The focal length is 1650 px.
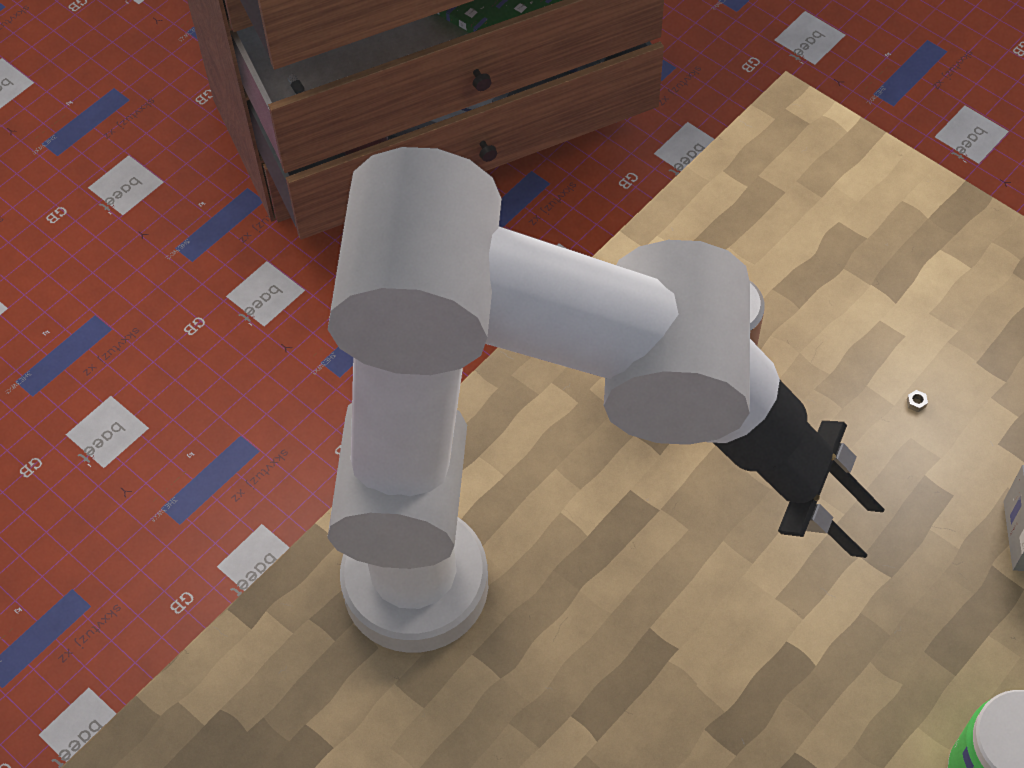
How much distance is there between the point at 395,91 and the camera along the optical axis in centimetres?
233.0

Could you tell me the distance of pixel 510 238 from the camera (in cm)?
100.4

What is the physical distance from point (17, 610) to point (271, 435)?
44.3 cm

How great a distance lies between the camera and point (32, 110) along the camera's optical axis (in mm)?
2835

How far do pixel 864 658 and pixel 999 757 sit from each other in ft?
0.546

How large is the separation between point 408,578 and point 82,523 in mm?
1242

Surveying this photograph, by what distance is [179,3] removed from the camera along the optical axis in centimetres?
295.8

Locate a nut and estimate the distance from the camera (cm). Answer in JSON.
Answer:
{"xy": [915, 405], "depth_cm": 148.3}

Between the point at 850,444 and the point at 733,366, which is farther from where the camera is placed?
the point at 850,444

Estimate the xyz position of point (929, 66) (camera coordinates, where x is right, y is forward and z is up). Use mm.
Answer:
(720, 2849, 548)

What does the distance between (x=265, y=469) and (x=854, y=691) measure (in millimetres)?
1292

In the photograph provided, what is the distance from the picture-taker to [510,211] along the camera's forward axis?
2.704 m

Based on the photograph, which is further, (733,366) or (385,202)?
(733,366)

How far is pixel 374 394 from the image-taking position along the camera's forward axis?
3.529 feet

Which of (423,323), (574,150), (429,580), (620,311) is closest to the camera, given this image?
(423,323)

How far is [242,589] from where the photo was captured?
2.364 m

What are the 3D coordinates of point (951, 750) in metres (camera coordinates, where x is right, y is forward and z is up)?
(0.350, 1.316, -0.292)

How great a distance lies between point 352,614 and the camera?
1370 millimetres
